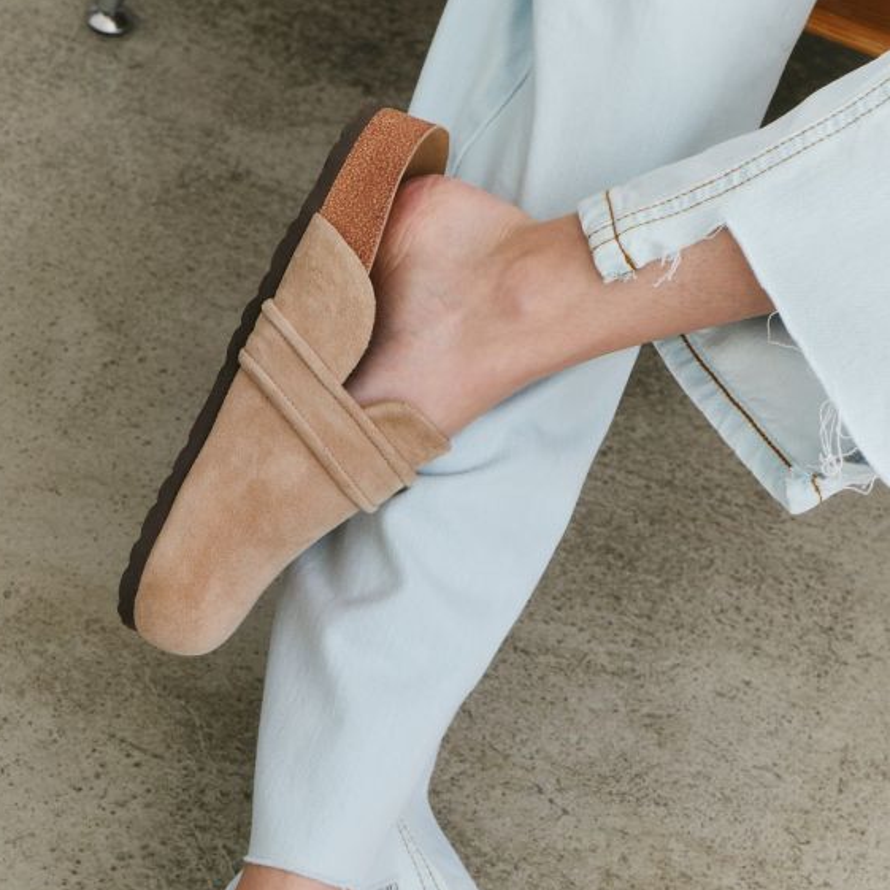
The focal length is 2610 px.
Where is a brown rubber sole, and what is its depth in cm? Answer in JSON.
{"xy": [232, 364], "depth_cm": 112.9}
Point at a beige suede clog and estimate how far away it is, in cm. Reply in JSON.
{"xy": [286, 408], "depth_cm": 110.1}
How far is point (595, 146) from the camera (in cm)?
115.5
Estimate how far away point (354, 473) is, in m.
1.11
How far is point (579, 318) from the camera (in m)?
1.10
